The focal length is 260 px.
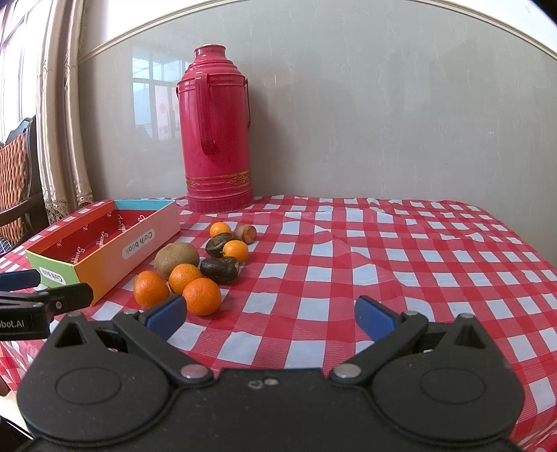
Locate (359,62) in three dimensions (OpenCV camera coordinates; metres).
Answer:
(0.202, -0.401, 0.477)

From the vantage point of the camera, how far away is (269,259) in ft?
1.15

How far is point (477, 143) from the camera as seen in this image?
0.47 meters

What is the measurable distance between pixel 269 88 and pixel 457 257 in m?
0.53

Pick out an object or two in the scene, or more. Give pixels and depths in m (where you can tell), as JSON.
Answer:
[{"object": "red-and-white cloth", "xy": [400, 264], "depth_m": 0.314}, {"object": "open cardboard box", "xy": [104, 257], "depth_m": 0.275}, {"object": "tall red thermos flask", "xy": [218, 129], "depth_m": 0.460}, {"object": "brown kiwi", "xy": [177, 258], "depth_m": 0.289}, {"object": "chair", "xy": [17, 195]}]

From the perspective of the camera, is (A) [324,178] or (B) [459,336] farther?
(A) [324,178]

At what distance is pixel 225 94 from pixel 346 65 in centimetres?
29.2

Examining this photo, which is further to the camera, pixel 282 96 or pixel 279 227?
pixel 282 96

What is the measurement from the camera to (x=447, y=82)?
0.44 m

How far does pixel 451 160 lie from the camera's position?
510 mm

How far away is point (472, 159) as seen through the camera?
0.49 m

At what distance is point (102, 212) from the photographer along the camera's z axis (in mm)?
441

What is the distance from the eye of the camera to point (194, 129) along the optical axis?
46.2 cm

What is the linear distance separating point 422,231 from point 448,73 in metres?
0.42

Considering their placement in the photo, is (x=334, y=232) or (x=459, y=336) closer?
(x=459, y=336)

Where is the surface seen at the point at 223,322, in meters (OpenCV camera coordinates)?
(-0.047, 0.084, 0.240)

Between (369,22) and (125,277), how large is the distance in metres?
0.72

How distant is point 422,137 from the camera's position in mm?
511
